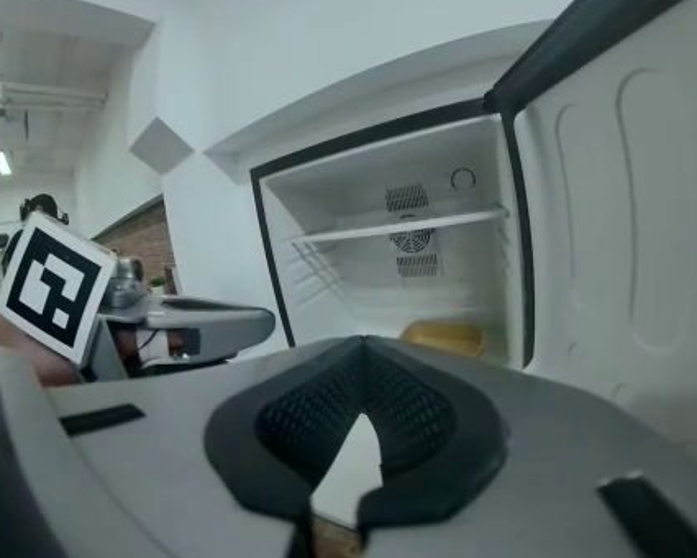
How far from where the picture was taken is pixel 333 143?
0.304 metres

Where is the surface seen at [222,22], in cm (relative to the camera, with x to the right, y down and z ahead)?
(-52.8, -94.4, 58.2)

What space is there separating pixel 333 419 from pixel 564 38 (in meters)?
0.224

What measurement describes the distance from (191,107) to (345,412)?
1.177 m

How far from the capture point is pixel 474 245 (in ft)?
1.497

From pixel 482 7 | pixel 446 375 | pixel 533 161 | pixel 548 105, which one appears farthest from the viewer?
pixel 482 7

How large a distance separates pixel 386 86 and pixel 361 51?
135 mm

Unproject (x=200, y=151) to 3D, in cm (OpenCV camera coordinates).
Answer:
(-61.3, -48.2, 84.1)

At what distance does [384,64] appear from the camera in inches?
17.34

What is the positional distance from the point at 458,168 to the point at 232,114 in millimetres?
775

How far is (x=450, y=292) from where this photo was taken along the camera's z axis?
0.516 m

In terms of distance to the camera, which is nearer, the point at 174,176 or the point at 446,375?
the point at 446,375

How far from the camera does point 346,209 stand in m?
0.559

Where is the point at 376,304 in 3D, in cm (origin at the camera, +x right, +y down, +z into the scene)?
(6.7, 6.3, 60.9)

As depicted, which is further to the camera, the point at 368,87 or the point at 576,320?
the point at 368,87

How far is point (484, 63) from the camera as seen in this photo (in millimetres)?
431

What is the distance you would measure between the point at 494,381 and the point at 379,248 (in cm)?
49.5

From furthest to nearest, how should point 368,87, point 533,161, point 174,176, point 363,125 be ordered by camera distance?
point 174,176 → point 363,125 → point 368,87 → point 533,161

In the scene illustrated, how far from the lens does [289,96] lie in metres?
0.576

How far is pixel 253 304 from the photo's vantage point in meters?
1.114

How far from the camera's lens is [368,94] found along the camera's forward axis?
1.956 feet

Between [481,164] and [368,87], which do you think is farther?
[368,87]

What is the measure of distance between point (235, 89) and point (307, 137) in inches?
12.25
